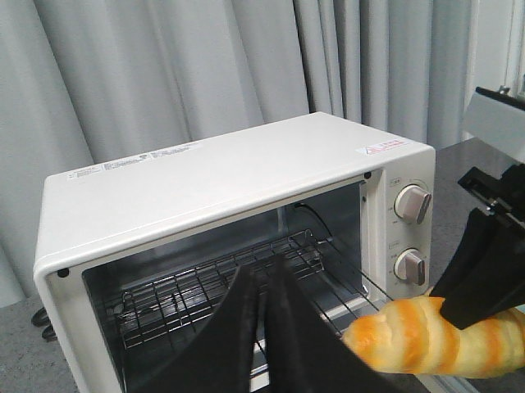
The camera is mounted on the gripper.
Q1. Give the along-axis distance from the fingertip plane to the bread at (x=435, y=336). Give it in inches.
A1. 4.2

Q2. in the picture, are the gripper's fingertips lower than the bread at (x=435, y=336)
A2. no

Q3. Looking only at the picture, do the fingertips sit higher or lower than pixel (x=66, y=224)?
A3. lower

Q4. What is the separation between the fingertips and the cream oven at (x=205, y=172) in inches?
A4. 11.2

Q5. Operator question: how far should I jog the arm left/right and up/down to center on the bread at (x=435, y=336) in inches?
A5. 4.3 to the right, 4.3 down

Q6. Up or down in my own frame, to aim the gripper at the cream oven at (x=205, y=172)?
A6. down

